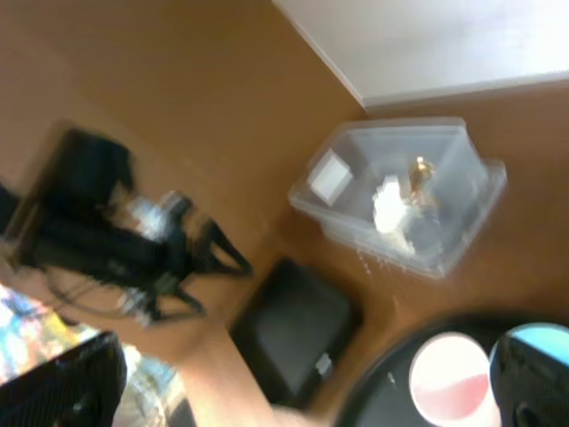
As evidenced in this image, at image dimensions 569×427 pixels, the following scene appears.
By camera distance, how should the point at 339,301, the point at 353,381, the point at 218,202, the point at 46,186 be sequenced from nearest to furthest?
the point at 46,186, the point at 353,381, the point at 339,301, the point at 218,202

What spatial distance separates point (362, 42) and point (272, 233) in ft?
1.587

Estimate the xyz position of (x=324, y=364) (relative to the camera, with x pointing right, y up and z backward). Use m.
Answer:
(0.057, -0.215, -0.543)

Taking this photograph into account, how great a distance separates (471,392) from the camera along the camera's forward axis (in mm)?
320

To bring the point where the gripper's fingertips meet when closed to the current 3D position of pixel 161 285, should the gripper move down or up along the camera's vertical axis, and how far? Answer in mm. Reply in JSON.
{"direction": "down", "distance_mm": 38}

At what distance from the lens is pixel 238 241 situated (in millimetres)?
960

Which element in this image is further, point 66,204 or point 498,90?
point 498,90

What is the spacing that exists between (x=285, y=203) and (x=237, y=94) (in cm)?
29.0

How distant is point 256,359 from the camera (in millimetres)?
694

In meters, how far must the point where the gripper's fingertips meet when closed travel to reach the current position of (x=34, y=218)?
0.324

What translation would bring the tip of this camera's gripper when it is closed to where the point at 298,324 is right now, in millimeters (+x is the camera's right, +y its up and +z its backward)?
(19, -159, -576)

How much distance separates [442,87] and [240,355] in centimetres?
66.4

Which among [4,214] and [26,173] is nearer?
[4,214]

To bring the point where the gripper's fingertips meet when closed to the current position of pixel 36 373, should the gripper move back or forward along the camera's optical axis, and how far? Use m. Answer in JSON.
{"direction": "back", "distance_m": 0.023}

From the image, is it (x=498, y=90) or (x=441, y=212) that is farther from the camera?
(x=498, y=90)

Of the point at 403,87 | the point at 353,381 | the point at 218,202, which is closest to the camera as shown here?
the point at 353,381

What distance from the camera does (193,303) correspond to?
1.612 ft

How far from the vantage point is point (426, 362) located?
0.360 meters

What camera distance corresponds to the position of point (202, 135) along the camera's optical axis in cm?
88.4

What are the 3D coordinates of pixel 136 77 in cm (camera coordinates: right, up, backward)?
(-30.5, 28.2, -81.2)

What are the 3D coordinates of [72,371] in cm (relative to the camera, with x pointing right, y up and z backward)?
(-4.1, -3.1, -7.7)

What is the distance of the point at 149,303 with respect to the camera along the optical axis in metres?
0.430

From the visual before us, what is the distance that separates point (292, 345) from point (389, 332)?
194 mm

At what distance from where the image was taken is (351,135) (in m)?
0.754

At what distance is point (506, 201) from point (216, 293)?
2.194 feet

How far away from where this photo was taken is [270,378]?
25.05 inches
